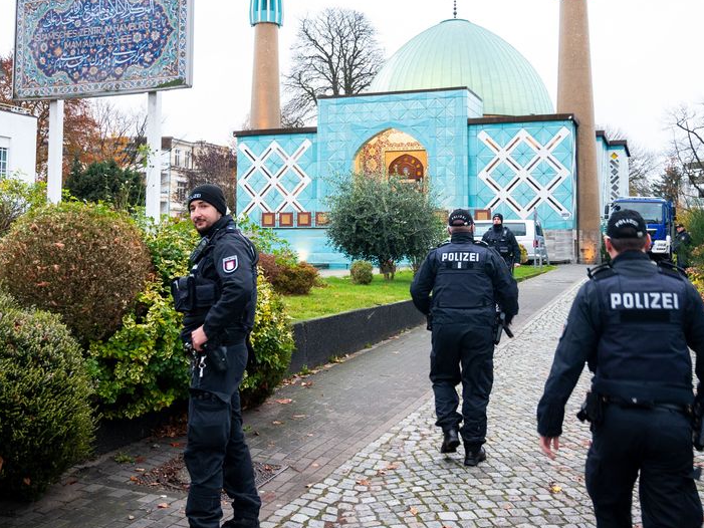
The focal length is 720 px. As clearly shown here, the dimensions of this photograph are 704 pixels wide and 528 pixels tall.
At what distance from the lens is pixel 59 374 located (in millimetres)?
4424

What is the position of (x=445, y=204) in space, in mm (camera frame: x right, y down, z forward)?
(5110, -3262, 39350)

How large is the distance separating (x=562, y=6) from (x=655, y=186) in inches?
1172

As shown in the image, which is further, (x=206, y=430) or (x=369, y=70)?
(x=369, y=70)

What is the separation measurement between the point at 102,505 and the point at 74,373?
0.85 m

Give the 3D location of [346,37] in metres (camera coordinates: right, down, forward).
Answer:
(-0.33, -15.83, 50.78)

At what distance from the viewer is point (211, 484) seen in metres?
3.87

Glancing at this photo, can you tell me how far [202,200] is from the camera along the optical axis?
4.15 metres

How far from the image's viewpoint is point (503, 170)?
3885 cm

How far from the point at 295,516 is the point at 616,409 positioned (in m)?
2.25

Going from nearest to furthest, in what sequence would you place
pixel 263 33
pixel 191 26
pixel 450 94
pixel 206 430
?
pixel 206 430, pixel 191 26, pixel 450 94, pixel 263 33

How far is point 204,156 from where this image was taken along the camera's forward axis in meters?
64.1

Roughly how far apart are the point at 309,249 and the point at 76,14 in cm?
2784

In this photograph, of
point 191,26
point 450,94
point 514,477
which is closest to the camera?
point 514,477

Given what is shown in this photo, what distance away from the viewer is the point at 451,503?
4.67 meters

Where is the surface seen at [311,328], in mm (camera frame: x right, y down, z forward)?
(-511, 830, 9274)

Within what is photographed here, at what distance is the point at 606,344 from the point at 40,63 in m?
12.1

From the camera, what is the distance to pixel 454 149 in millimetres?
39525

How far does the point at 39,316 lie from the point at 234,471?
1760mm

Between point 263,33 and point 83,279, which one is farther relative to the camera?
point 263,33

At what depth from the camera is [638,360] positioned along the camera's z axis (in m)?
3.11

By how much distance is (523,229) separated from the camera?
1341 inches
